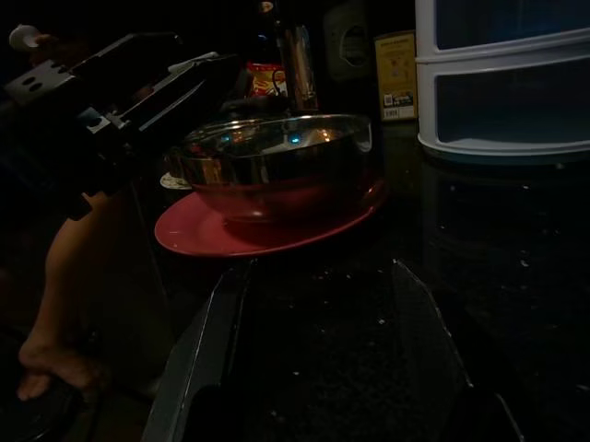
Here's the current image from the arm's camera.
Report the depth value at the spot at (429, 100). (in cm) 42.9 centimeters
Guess how far the spot at (395, 90) is from the lens. (in cm) 65.2 centimeters
The spot at (410, 300) is how far from the camera, in cm? 9.4 centimeters
Give the 3D distance separating the spot at (395, 90) and the spot at (429, 100). (in cm) 23.9 centimeters
Can you tell me whether the spot at (522, 353) or the spot at (321, 326) is closer to the camera? the spot at (522, 353)
